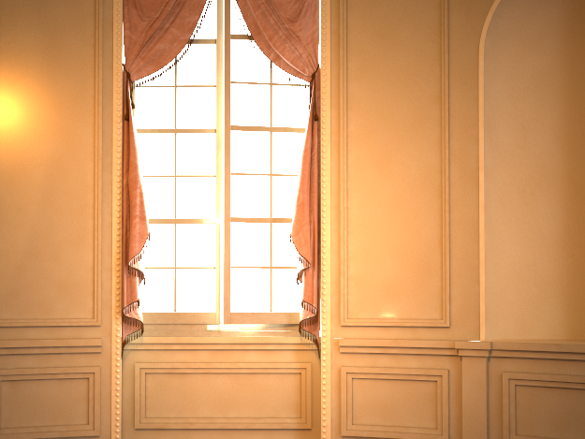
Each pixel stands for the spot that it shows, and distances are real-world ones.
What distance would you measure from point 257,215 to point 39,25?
1863 millimetres

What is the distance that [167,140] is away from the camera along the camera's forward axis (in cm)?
574

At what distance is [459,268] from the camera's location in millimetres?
5160

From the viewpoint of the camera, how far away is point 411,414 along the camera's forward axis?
519cm

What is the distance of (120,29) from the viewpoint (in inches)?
218

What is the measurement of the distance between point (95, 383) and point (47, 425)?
39cm

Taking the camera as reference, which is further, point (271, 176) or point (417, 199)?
point (271, 176)

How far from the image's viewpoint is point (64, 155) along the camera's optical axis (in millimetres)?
5352

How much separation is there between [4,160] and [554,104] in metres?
3.50

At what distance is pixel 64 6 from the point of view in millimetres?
5441

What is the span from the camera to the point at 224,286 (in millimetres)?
5525

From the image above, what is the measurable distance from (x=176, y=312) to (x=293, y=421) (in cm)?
109

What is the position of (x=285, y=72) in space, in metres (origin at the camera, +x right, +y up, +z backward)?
(-0.05, 1.00, -5.77)

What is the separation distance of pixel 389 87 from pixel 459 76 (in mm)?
441

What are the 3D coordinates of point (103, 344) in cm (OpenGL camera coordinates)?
(-123, -81, -532)

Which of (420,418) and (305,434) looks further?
(305,434)

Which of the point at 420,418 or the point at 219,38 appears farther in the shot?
the point at 219,38

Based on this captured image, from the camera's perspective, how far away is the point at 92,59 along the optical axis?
17.9 feet

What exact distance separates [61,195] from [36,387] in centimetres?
124

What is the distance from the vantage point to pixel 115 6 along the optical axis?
5536 mm

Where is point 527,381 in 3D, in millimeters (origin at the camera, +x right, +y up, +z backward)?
(1385, -956, -4886)
